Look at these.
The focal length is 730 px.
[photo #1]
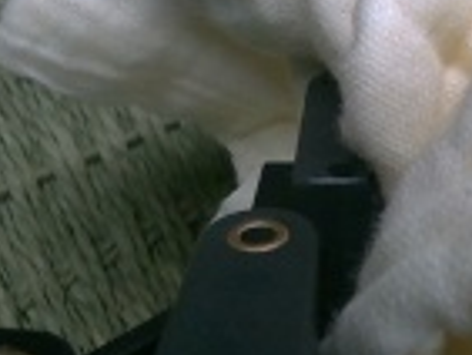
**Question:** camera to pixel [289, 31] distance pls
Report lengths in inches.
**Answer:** 3.9 inches

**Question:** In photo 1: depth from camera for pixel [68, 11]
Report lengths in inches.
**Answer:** 4.8 inches

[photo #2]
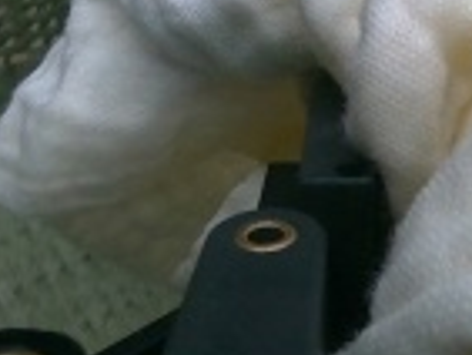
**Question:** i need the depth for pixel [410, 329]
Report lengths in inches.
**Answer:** 2.8 inches

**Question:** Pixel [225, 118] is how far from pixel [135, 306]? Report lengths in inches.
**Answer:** 8.1 inches

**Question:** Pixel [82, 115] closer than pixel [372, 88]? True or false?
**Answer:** false

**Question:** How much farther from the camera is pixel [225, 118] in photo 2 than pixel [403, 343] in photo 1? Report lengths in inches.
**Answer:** 2.0 inches

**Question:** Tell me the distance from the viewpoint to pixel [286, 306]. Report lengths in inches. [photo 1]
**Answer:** 2.6 inches

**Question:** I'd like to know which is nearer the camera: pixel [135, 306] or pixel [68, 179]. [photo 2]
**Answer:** pixel [68, 179]

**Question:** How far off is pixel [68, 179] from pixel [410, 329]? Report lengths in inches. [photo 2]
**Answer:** 3.1 inches

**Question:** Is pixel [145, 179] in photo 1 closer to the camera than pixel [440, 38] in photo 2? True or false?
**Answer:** false

